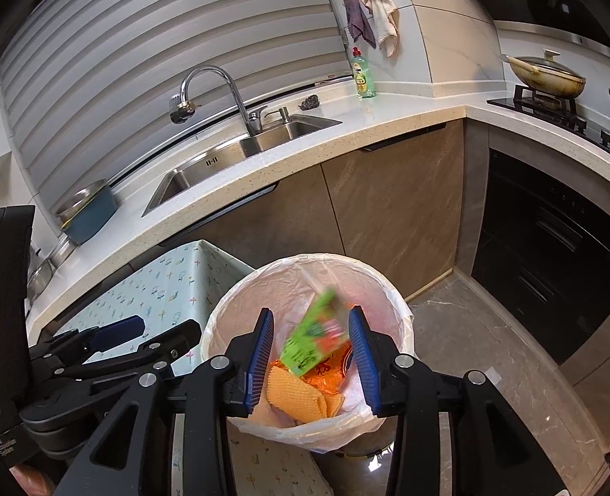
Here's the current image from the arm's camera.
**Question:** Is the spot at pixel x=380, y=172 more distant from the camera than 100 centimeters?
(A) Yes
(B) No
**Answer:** (B)

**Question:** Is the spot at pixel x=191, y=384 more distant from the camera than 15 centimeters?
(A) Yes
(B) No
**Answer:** (B)

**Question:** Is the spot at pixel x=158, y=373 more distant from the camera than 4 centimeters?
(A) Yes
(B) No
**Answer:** (A)

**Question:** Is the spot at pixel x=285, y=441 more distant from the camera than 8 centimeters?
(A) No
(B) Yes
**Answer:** (B)

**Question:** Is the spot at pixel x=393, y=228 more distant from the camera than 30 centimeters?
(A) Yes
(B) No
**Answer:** (A)

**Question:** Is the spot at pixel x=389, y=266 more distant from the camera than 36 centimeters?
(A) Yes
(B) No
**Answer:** (A)

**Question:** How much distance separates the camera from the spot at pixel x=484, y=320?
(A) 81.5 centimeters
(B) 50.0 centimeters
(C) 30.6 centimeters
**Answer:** (A)

